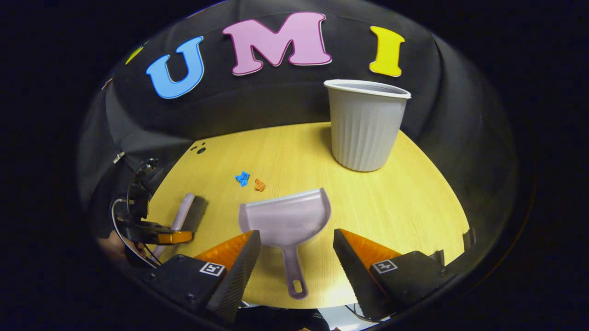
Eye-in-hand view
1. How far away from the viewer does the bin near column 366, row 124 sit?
0.27 metres
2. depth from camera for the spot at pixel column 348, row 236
0.12 metres
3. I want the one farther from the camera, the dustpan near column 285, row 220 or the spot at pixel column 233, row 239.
the dustpan near column 285, row 220
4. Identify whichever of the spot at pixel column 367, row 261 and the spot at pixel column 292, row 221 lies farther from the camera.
the spot at pixel column 292, row 221
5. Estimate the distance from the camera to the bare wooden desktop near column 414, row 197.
0.29 metres
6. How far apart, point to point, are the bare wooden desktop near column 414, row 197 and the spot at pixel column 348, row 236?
0.32 metres
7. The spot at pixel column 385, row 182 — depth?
0.35 metres
